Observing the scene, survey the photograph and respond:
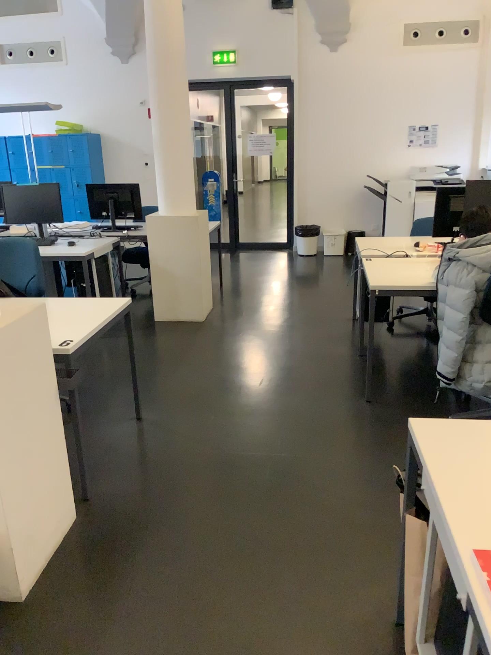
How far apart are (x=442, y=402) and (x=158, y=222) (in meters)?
2.84

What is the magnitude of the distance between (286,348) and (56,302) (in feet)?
6.26

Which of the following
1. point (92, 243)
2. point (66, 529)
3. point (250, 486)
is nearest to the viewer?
point (66, 529)

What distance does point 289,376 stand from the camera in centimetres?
373

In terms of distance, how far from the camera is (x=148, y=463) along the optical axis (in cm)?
270

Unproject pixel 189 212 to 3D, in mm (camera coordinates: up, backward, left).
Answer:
(948, -4785, 485)

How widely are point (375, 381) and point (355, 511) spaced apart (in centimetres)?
112

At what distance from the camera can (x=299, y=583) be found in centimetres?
193

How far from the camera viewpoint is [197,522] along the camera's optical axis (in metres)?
2.27

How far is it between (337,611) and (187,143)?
388cm

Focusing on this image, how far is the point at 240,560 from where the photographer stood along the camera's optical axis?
2045 millimetres

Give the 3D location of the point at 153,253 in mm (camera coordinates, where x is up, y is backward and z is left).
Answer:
(601, -4891, 817)

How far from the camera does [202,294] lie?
4953mm

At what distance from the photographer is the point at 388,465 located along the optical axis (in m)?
2.67

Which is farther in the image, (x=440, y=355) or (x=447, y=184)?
(x=447, y=184)

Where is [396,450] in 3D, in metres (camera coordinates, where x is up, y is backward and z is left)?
(-0.67, -2.80, -0.78)

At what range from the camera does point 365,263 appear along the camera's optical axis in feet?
11.8

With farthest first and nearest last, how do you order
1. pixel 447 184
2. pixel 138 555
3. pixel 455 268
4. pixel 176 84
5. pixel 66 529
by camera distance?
pixel 176 84
pixel 447 184
pixel 455 268
pixel 66 529
pixel 138 555

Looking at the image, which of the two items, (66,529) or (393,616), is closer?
(393,616)

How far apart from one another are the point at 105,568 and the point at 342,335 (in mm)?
2904

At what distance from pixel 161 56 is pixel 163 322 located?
87.0 inches

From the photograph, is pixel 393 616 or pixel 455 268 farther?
pixel 455 268

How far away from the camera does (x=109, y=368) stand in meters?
3.92
